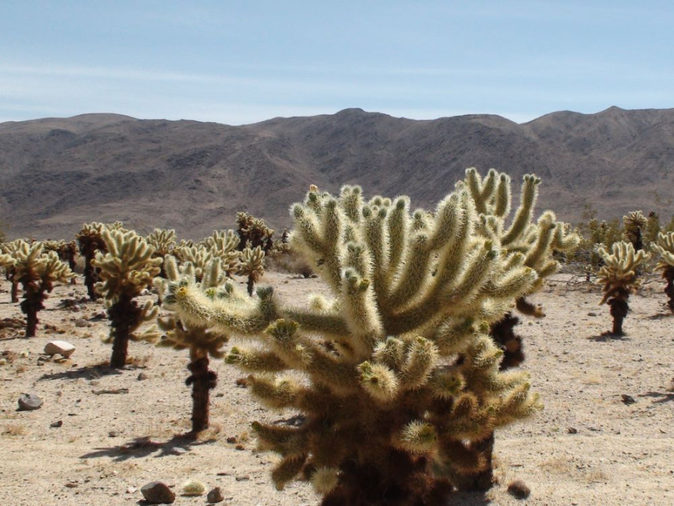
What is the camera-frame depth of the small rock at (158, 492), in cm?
539.1
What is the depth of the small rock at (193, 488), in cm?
566.4
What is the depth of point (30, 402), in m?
8.66
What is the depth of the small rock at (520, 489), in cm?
542.6
